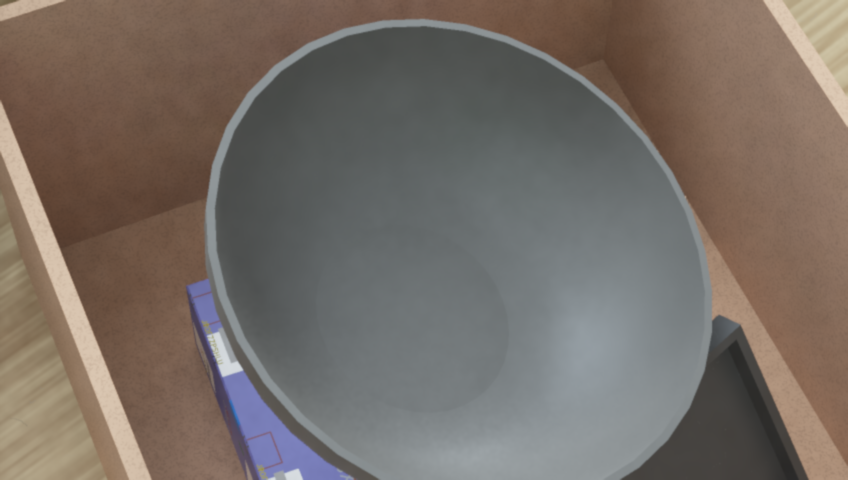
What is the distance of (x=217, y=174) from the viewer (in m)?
0.67

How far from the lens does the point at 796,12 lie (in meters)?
0.98

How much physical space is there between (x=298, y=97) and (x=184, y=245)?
20.1 cm

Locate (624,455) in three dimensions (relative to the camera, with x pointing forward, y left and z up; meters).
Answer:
(0.691, -0.070, -0.075)

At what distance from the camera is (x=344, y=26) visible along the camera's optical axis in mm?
852

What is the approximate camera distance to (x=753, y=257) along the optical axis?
34.16 inches

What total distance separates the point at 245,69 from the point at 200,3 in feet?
0.18

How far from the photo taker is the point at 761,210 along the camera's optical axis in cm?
84.1

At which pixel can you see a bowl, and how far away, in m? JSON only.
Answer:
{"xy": [455, 260], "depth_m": 0.755}

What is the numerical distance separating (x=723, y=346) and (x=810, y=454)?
0.14 metres

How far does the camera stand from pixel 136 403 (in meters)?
0.86

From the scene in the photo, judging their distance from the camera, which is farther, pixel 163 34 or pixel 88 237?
pixel 88 237

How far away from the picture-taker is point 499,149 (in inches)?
30.00

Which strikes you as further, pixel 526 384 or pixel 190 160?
pixel 190 160

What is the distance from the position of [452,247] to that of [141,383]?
0.597ft

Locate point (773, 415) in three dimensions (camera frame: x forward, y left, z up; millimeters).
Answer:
(756, -134, -67)

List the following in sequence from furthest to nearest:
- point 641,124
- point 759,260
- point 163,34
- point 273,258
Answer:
point 641,124
point 759,260
point 163,34
point 273,258

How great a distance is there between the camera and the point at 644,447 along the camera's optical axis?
0.68m
